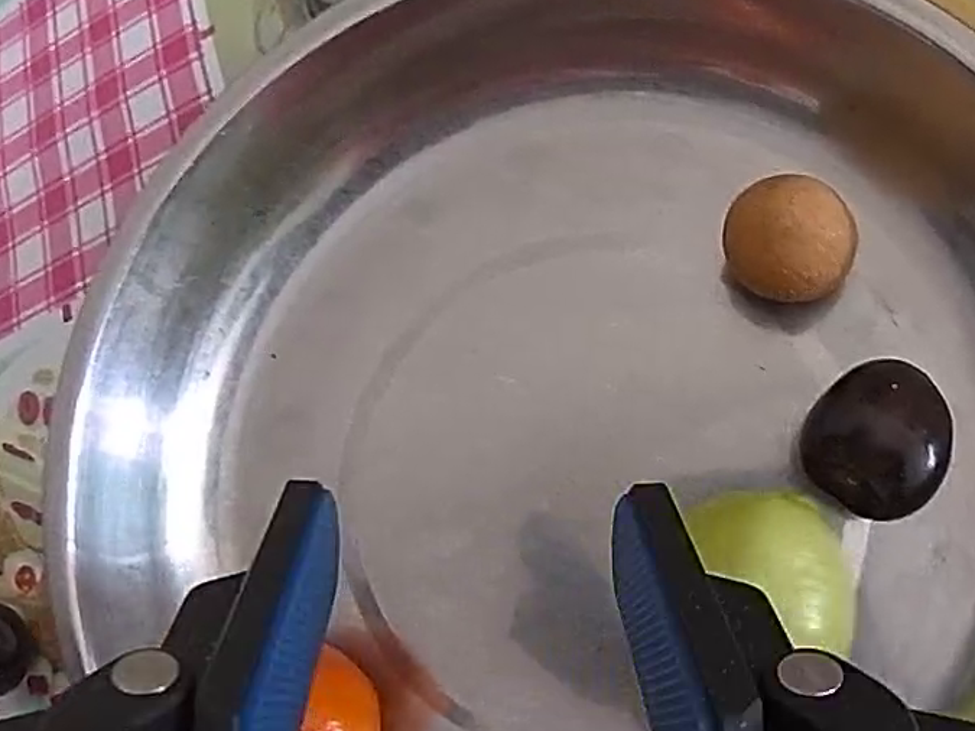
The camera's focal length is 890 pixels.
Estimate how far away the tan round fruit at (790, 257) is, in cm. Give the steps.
Actual size ≈ 2.6 cm
Endpoints: (790, 174), (790, 306)
Apparent size = 306 - 174 = 132 px
Distance = focal length * actual size / apparent size = 890 * 2.6 / 132 = 17.5 cm
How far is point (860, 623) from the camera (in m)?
0.157
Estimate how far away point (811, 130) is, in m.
0.182
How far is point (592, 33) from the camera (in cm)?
19.4
